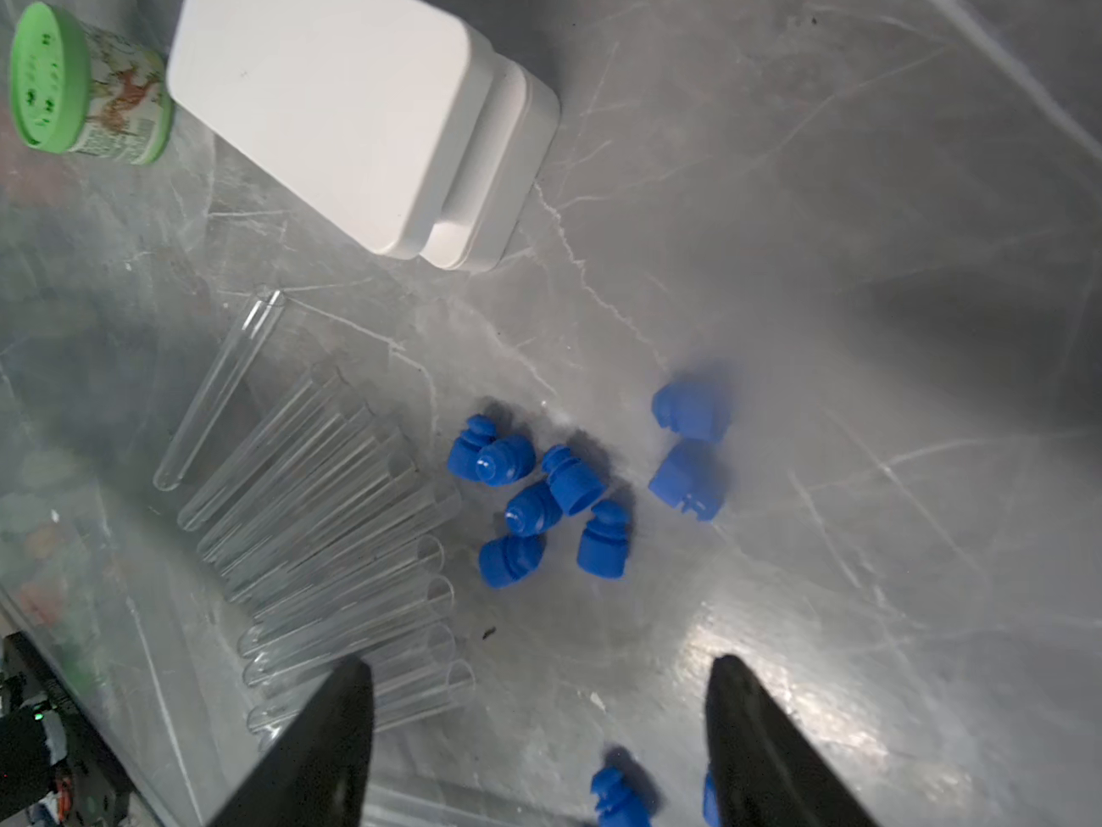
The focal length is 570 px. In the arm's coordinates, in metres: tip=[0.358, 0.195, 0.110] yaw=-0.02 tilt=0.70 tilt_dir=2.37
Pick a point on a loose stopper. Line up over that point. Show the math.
Loose stopper: pixel (620, 807)
Going straight down, the gripper lands at: (690, 536)
Error right in the image ≈ -0.021 m
Error up in the image ≈ -0.084 m
Image right, in the arm's axes = (cos(yaw), sin(yaw)) = (cos(-0.02), sin(-0.02)) = (1.000, -0.020)
Image up, in the arm's axes = (-sin(yaw), cos(yaw)) = (0.020, 1.000)
Move = error right × image right + error up × image up = -0.021 × (1.000, -0.020) + (-0.084) × (0.020, 1.000) = (-0.023, -0.084) m
Target = tip + move = (0.358, 0.195) + (-0.023, -0.084) = (0.335, 0.111) m
Length of the move = √((-0.023)² + (-0.084)²) = 0.087 m
Lined up already (within 0.02 m)? 0.087 ≥ 0.02, so no
